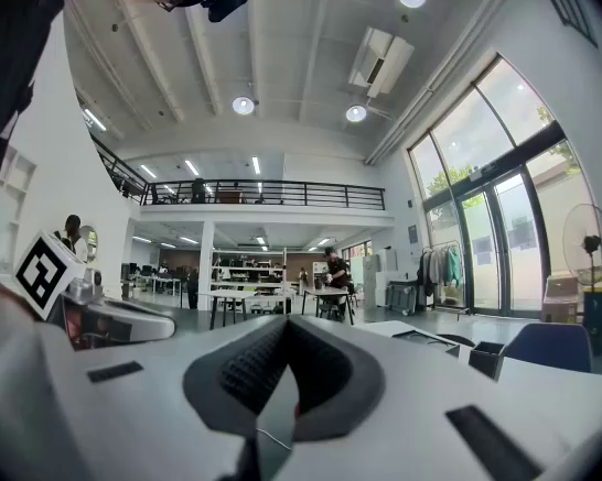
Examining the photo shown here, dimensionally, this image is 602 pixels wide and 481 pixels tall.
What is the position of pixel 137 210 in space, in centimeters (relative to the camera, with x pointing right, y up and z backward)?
(-481.9, 83.9, -359.7)

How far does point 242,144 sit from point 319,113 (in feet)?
9.00

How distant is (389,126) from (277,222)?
4.62m

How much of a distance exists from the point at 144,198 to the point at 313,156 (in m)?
5.84

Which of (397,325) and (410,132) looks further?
(410,132)

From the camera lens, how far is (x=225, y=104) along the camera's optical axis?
4147 mm

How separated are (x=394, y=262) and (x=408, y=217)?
4.506ft

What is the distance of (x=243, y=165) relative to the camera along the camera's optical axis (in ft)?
21.28

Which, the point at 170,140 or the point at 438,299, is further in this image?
the point at 170,140

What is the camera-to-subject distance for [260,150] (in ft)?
16.39

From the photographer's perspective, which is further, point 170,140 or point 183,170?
point 183,170

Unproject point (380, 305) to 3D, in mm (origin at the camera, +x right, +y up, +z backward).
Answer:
(2324, -1890, -4487)

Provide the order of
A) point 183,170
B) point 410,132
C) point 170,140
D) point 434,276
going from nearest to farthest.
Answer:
point 434,276 → point 410,132 → point 170,140 → point 183,170

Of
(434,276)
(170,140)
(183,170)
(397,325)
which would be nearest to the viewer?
(397,325)

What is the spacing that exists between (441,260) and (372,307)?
7.648 ft

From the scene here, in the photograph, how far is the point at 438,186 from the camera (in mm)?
3421

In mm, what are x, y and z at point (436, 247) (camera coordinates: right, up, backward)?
(3281, -187, -3485)

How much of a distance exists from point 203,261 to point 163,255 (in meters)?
5.04

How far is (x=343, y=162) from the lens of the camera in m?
5.35

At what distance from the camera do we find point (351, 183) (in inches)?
207.27

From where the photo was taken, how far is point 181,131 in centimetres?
439.7

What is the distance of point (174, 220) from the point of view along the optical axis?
3.83 metres

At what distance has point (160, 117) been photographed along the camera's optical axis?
12.779 ft
